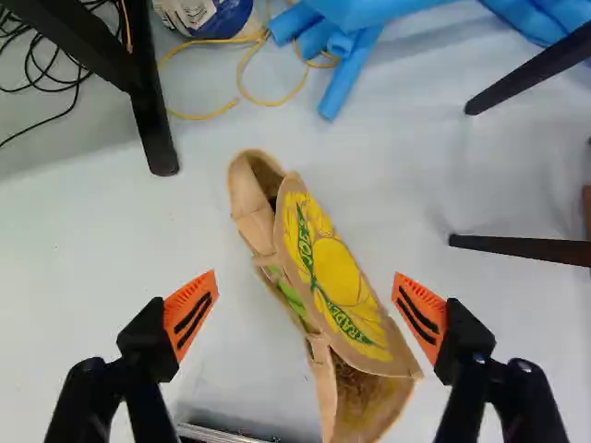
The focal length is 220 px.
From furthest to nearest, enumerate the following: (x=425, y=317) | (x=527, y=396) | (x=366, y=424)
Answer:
(x=366, y=424) > (x=425, y=317) > (x=527, y=396)

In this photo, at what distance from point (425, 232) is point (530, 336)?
46.6cm

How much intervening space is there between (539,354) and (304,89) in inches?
41.82

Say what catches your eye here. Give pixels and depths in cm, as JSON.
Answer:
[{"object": "bag", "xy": [334, 268], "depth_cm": 49.8}]

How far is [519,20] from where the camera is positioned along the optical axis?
593 millimetres

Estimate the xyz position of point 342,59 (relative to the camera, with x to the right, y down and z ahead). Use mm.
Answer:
(92, -409, 522)

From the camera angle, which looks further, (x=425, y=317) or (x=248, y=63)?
(x=248, y=63)

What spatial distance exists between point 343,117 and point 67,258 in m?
0.860

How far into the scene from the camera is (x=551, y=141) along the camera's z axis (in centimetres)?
64.2

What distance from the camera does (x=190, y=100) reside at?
23.60 inches

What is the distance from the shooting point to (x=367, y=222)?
627 millimetres

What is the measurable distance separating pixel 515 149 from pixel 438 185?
0.866 feet

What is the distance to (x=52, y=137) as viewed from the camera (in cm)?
58.9

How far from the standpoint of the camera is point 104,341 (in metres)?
0.609

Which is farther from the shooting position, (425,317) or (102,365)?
(425,317)

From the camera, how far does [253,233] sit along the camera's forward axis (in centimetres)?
33.7

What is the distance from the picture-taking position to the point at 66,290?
60.1 cm

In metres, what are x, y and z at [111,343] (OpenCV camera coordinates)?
(-0.541, 0.318, 0.612)
